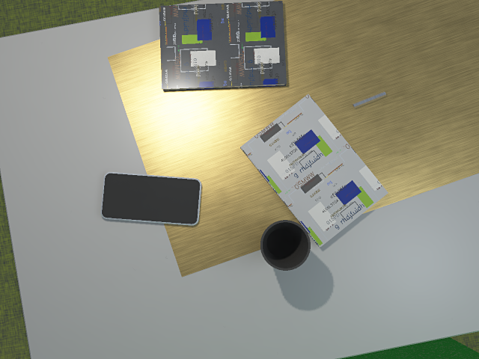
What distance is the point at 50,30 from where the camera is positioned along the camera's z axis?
3.012ft

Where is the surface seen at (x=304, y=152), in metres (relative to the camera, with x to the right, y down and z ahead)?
(0.096, -0.039, 0.891)

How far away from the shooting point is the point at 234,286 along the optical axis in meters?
0.89

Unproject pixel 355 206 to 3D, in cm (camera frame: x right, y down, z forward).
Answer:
(17.1, 3.9, 88.5)

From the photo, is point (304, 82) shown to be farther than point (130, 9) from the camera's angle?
No

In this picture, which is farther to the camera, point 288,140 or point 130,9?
point 130,9

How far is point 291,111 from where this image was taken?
896 millimetres

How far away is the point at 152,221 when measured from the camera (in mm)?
888

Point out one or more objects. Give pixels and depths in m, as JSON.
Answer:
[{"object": "book", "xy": [313, 170], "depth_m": 0.889}]

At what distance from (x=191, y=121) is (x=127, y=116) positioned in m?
0.10

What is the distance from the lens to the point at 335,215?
2.901 ft

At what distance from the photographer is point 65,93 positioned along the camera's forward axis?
911 millimetres

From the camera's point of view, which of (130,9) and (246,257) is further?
(130,9)

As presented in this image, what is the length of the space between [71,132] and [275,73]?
0.32 meters

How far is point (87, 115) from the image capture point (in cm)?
90.8

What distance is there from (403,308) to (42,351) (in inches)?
21.07

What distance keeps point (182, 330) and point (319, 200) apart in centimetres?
27.8

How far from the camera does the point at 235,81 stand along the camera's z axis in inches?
35.33
